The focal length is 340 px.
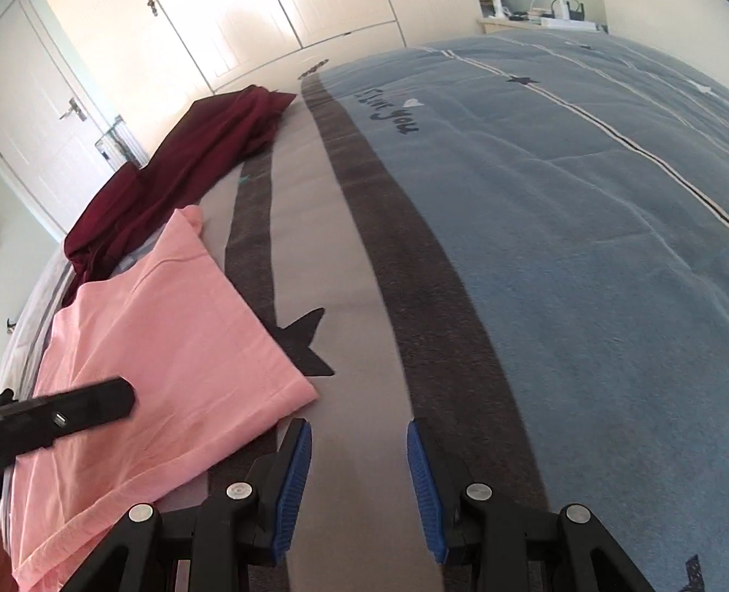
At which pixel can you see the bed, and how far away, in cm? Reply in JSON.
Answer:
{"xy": [575, 289], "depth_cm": 14.2}

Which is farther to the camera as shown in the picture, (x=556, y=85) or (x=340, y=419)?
(x=556, y=85)

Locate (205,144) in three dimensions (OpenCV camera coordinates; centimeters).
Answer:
(-21.2, -21.3, 39.0)

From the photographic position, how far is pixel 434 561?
0.288ft

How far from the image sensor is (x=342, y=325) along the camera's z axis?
17.0 centimetres

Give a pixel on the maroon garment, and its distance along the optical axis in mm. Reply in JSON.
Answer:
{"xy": [183, 180], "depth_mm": 373}

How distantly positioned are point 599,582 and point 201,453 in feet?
0.550

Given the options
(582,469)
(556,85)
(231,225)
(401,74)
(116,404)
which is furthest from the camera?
(401,74)

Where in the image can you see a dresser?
(500,26)

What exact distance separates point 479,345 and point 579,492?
7.6cm

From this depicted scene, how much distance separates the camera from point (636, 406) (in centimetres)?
9.9

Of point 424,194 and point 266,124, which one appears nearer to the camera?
point 424,194

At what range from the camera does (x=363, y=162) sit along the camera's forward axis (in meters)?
0.282

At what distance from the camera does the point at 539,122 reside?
0.259 metres

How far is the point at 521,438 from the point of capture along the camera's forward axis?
0.109 meters

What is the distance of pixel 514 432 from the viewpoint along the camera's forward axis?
111 mm

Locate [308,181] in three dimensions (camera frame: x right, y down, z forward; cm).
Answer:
(-4.9, -10.3, 28.6)

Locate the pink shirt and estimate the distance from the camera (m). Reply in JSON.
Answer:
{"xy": [183, 344], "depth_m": 0.190}

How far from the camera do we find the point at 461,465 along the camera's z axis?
0.084 meters

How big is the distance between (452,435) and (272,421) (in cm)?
8.2

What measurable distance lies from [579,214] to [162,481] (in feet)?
0.925
